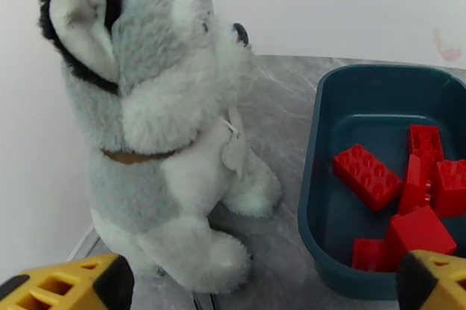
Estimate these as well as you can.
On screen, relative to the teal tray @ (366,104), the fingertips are lower.
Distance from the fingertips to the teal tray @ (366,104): 287 mm.
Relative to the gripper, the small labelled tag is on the left.
